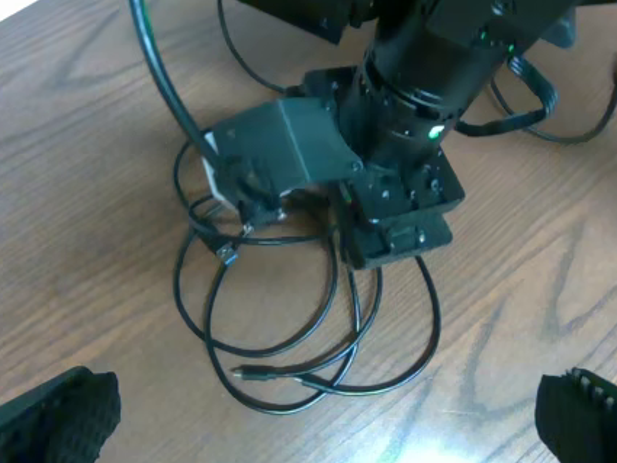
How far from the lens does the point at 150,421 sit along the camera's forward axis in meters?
0.36

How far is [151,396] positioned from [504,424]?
10.84 inches

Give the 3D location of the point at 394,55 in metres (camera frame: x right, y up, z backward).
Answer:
(0.038, 0.077, -0.204)

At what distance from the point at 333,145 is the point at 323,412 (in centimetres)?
21.9

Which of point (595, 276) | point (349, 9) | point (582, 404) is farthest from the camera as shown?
point (595, 276)

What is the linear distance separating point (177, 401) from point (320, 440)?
11.4cm

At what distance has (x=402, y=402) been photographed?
0.37 m

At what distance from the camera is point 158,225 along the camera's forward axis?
16.42 inches

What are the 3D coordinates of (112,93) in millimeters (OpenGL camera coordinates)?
(-188, 133, -462)

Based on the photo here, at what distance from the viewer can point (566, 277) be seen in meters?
0.40

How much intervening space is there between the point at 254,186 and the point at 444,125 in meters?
0.10

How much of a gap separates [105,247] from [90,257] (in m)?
0.01

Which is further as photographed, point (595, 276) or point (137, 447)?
point (595, 276)

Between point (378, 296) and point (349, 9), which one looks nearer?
point (349, 9)

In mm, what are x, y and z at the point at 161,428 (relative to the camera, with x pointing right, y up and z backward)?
(-111, -150, -363)

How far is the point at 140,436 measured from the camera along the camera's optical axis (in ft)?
1.19

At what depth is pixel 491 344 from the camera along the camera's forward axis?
379mm

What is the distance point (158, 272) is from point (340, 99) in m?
0.23

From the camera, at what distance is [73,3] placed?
0.50 metres

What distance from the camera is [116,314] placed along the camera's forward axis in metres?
0.39

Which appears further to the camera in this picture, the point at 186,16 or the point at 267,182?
the point at 186,16

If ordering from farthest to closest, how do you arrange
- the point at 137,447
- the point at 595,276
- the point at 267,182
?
the point at 595,276, the point at 137,447, the point at 267,182

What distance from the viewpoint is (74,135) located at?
44.7cm
